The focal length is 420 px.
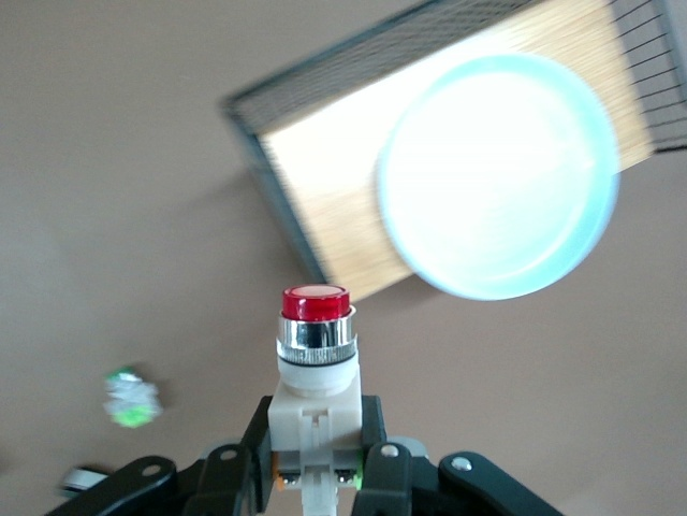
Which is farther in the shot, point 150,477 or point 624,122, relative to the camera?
point 624,122

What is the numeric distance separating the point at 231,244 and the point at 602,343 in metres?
0.50

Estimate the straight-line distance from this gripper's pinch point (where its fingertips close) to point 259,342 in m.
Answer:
0.36

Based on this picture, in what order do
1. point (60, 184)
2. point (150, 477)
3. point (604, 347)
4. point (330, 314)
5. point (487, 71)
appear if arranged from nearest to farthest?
1. point (150, 477)
2. point (330, 314)
3. point (487, 71)
4. point (60, 184)
5. point (604, 347)

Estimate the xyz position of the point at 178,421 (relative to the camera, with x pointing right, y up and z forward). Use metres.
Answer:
(-0.208, -0.197, 0.512)

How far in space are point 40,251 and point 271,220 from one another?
0.26m

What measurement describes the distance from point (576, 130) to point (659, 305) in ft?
1.20

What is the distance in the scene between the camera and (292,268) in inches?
19.53

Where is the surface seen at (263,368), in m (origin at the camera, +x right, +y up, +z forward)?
(-0.103, -0.130, 0.512)

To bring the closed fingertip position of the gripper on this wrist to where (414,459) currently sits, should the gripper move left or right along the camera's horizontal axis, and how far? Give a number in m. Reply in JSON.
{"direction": "right", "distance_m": 0.030}

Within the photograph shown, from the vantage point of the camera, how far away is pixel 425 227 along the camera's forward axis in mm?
333

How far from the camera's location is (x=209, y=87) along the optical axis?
1.491ft

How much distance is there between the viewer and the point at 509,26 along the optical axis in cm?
32.0

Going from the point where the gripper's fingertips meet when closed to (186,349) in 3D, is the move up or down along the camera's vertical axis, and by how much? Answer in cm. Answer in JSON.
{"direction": "down", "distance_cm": 4.3}

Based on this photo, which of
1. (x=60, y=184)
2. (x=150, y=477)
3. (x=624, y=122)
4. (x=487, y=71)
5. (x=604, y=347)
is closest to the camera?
(x=150, y=477)

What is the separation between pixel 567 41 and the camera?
12.92 inches

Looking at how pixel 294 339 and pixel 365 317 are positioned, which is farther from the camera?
pixel 365 317

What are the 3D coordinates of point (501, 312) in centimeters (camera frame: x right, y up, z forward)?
(19.8, -6.3, 53.2)

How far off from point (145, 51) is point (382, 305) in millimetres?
389

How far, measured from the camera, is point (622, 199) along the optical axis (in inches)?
20.56

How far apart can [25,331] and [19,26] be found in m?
0.33

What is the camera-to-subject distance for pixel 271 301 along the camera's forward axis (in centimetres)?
50.0

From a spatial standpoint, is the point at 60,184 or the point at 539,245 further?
the point at 60,184

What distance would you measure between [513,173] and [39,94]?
48.4 centimetres

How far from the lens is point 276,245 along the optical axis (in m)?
0.49

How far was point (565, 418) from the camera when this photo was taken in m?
0.56

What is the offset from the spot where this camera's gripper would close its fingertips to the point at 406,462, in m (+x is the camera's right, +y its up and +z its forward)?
(0.026, 0.008, -0.053)
